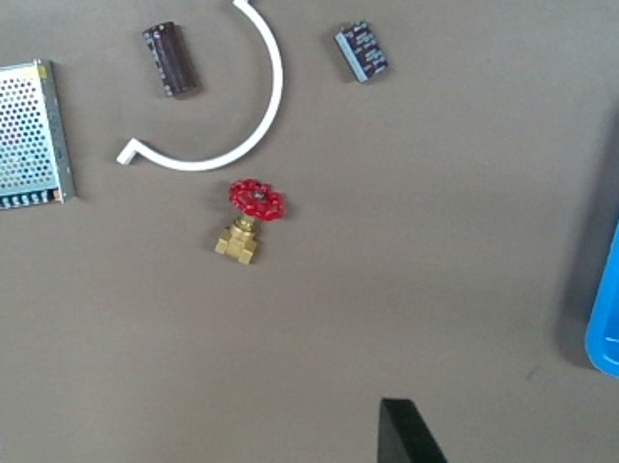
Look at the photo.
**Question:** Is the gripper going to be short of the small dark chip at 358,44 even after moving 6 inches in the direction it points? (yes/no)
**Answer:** yes

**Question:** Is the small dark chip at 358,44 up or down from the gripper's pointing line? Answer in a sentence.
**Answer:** For pointing at the small dark chip at 358,44, the required vertical shift in the gripper frame is up.

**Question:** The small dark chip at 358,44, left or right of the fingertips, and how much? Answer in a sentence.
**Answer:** The side-to-side move that centers the gripper on the small dark chip at 358,44 is 4.7 inches right.

